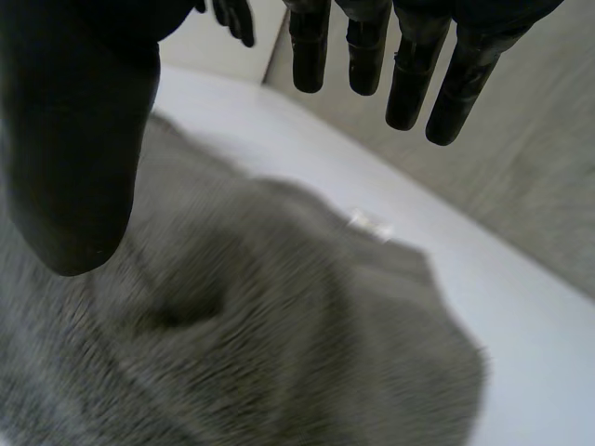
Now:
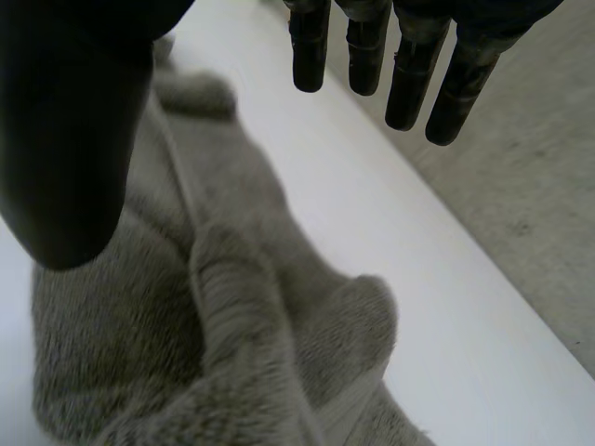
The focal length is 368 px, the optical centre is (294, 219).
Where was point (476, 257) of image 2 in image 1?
[593, 316]
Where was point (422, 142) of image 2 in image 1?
[474, 188]
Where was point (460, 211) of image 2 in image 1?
[546, 258]
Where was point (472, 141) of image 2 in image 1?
[537, 175]
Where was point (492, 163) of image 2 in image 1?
[571, 194]
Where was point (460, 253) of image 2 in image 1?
[572, 315]
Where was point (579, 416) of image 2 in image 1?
out of view
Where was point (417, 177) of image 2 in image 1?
[480, 228]
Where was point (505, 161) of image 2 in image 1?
[588, 189]
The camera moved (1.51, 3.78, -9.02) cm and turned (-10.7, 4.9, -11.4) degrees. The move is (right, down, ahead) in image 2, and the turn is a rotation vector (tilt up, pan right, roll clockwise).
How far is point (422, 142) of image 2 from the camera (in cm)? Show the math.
Match in image 1: (474, 188)
Lens distortion: small
Without the rotation = (474, 188) rotated by (10.7, -4.9, 11.4) degrees = (450, 153)
Disparity in x = 450 - 422 = 28 px
Pixels from centre = 450 - 294 = 156 px
Depth = (focal length * move right - pixels from centre * move ahead) / disparity = (368 * 1.51 - 156 * (-9.02)) / 28 = (555.68 - (-1407.12)) / 28 = 1962.8 / 28 = 70.1 cm
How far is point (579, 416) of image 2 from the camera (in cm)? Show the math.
Match in image 1: out of view, so can't triangulate
Estimated depth: about 47.7 cm
